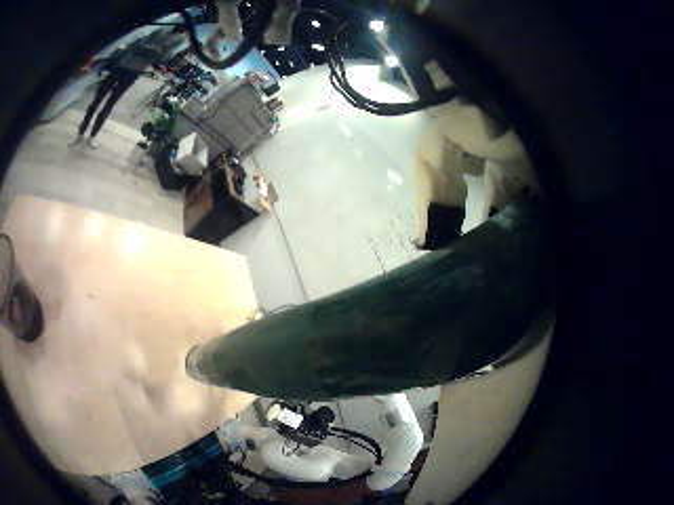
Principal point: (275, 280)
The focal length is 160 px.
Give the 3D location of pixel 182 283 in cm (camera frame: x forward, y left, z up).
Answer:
(53.7, 34.5, -1.2)

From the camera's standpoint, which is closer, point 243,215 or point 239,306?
point 239,306

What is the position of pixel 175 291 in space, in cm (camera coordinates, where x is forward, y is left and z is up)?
(50.2, 35.0, -4.1)

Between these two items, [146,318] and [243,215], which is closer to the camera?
[146,318]

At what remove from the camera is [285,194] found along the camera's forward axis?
1.432 metres

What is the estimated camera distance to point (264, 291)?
1.437m

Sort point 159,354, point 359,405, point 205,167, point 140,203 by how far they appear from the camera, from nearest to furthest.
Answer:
1. point 159,354
2. point 359,405
3. point 140,203
4. point 205,167

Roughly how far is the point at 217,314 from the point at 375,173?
1.585 metres

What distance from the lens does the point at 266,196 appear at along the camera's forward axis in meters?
1.342

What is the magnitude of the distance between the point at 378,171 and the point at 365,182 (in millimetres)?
171

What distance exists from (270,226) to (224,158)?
0.927 meters

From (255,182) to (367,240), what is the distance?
112.5cm

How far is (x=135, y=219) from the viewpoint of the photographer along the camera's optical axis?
103.9cm

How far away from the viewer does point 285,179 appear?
1447mm

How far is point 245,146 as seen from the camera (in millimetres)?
1645

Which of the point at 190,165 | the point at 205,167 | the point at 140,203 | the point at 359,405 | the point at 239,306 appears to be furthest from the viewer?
the point at 205,167

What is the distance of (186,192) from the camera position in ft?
5.298

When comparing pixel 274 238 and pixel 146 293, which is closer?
pixel 146 293

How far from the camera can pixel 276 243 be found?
1.426 meters

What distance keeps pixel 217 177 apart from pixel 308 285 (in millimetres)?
1425

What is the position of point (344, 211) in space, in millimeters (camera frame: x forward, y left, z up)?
(1157, -569, 559)

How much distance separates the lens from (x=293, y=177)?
140.4cm

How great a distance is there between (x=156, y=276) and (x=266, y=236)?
3.787ft
